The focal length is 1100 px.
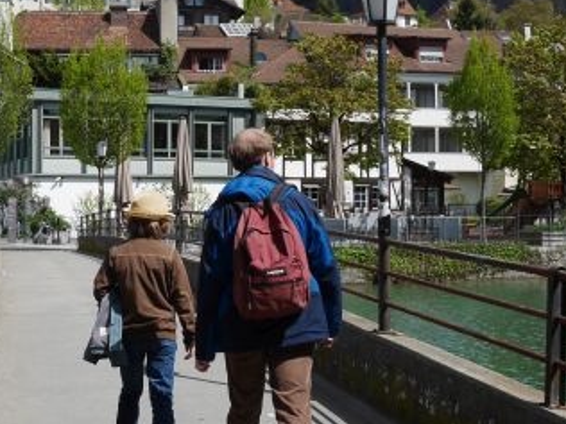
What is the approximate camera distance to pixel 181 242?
69.9ft

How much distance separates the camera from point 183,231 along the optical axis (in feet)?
74.4

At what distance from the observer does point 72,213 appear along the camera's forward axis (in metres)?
45.0

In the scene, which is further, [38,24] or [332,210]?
[38,24]

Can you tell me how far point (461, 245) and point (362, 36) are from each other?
77.6ft

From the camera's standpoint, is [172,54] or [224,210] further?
[172,54]

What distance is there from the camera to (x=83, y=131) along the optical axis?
42.8m

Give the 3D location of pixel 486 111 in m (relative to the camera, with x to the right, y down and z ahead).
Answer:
(8.84, -4.46, 49.88)

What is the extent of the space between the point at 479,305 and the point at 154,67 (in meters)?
32.0

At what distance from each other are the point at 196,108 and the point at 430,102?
18255 millimetres

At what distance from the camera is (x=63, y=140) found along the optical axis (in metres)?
45.5

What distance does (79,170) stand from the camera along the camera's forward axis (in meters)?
45.8

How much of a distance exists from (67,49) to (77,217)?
18205 mm

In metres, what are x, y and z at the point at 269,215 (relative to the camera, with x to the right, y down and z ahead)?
(-0.07, 0.02, 5.34)

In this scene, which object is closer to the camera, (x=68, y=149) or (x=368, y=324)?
(x=368, y=324)

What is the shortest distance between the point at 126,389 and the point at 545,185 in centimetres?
5672

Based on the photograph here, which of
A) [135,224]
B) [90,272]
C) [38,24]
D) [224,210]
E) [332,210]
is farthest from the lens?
[38,24]

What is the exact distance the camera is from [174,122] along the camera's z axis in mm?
48021

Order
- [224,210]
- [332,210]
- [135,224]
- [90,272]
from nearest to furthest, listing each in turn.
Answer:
[224,210] < [135,224] < [90,272] < [332,210]

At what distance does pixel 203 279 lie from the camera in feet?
18.4

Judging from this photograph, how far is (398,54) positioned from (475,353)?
39366 mm

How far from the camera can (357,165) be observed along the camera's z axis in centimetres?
5026

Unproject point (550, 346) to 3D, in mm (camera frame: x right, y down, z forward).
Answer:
(1448, 727, 6366)
